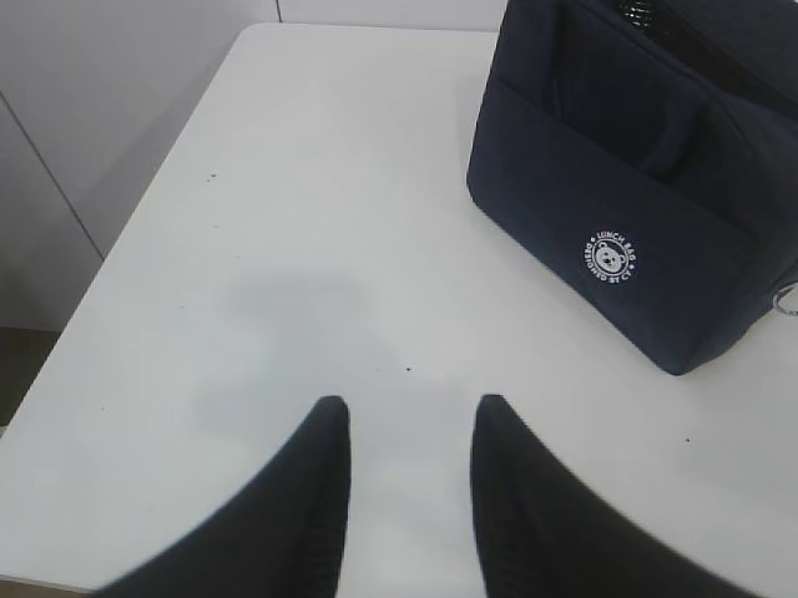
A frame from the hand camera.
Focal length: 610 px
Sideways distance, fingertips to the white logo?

Probably 12.1 cm to the right.

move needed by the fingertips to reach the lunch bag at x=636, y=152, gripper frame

Head 12.1 cm to the right, 1.8 cm up and 22.6 cm forward.

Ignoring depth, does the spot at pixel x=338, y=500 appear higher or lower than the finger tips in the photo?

The spot at pixel x=338, y=500 is lower in the photo.

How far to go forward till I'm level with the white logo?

About 24.2 cm along the axis.

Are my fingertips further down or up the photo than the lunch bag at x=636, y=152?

The fingertips are further down in the photo.

